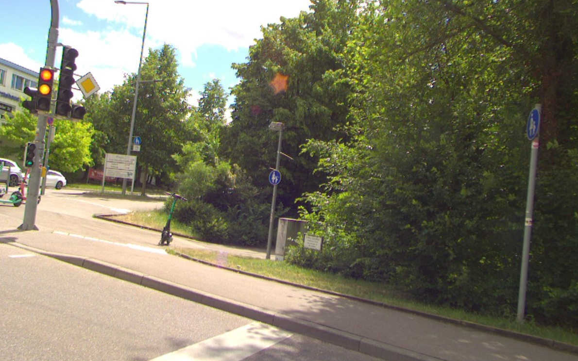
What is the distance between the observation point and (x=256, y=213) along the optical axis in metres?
21.9

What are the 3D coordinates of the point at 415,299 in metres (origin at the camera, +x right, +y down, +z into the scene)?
(2.17, 2.00, 8.71)

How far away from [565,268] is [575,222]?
2.31 feet

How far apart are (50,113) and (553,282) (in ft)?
30.3

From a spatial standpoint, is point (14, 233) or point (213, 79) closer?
point (14, 233)

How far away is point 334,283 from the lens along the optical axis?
357 inches

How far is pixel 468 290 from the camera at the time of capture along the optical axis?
7.82 metres

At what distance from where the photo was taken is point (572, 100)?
9.15m

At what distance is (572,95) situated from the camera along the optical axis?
928 centimetres

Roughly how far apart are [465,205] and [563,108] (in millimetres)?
3039

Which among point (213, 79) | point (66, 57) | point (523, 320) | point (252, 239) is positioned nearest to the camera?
point (523, 320)

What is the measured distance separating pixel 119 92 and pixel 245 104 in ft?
23.1

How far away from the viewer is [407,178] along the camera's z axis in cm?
830

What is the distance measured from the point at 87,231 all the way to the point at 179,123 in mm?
16164

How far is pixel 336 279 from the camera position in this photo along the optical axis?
10.0m

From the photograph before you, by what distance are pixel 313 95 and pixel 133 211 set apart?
1013 centimetres

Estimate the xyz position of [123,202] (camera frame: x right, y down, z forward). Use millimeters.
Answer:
(-7512, 933, 20972)

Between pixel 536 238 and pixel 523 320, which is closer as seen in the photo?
pixel 523 320

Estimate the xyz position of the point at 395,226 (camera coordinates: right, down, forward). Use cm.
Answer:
(174, 74, 829)

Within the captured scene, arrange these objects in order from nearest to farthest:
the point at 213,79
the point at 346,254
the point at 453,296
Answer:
the point at 453,296 → the point at 346,254 → the point at 213,79

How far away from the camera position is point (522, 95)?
984 centimetres

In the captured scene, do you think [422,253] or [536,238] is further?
[422,253]

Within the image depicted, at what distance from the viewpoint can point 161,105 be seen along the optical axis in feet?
82.5
